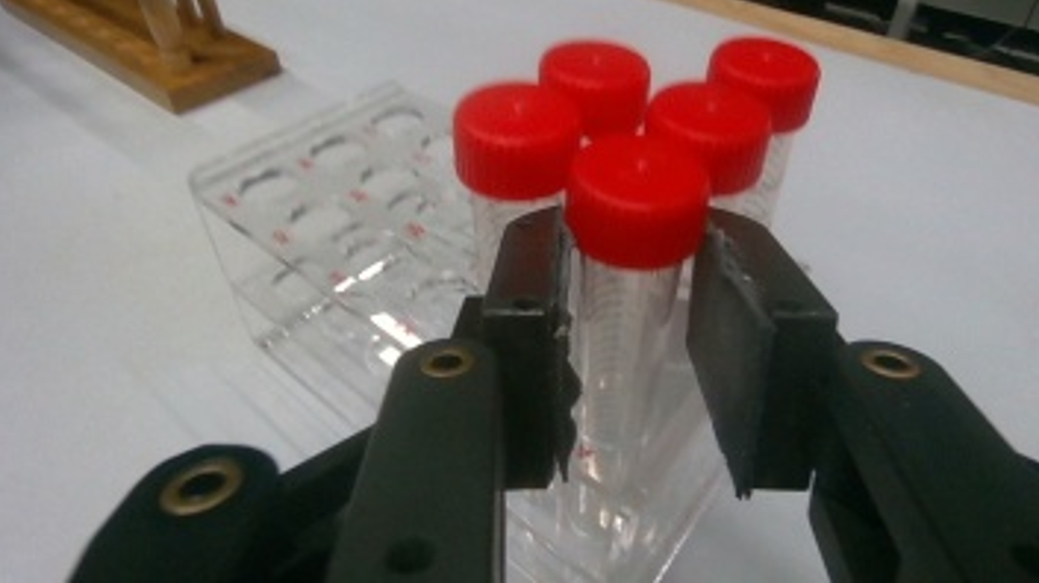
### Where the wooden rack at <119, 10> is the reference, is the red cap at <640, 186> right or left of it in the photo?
Right

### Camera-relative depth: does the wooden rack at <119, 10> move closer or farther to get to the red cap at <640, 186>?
Closer

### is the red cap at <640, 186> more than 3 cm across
No

